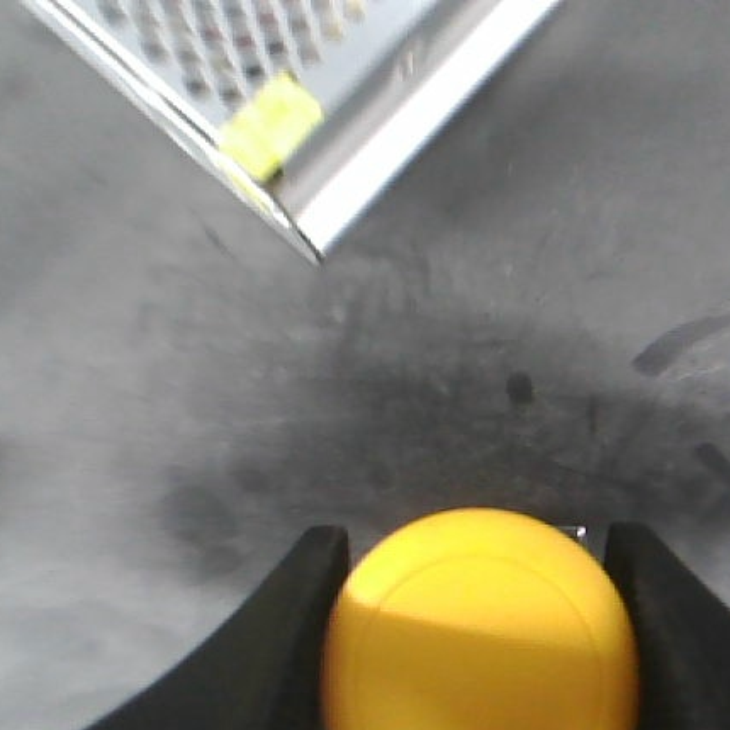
How wide should I open the fingers to get around the yellow sticker? (in m)

0.013 m

Quick question, how long is the yellow sticker?
A. 0.039 m
B. 0.019 m

B. 0.019 m

Can you tell how far the yellow push-button switch is from the camera?
A. 0.058 m
B. 0.096 m

B. 0.096 m

how far away is the yellow sticker from the camera in this shot
A. 0.795 m
B. 0.152 m
C. 0.264 m
D. 0.458 m

B. 0.152 m

